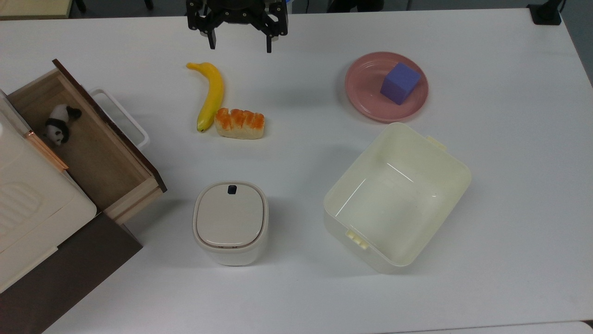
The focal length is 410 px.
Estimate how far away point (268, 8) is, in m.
0.598
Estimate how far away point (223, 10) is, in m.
0.593
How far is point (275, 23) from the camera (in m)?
0.638
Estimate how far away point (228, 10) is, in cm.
59.2
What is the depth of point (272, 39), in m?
0.655
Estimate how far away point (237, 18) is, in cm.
61.1
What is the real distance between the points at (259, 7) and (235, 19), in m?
0.044
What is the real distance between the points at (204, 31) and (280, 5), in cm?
13.1
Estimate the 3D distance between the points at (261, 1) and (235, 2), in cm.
4.8
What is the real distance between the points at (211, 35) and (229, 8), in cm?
10.0
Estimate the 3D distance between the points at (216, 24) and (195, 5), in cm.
4.1
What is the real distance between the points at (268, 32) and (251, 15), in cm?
4.4
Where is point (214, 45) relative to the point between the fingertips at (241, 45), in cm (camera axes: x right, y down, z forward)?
-4.3, 0.3, -0.9
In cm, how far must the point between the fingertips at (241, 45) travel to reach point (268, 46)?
5.0
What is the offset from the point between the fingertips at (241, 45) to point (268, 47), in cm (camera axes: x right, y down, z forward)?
4.7, 0.7, -1.5
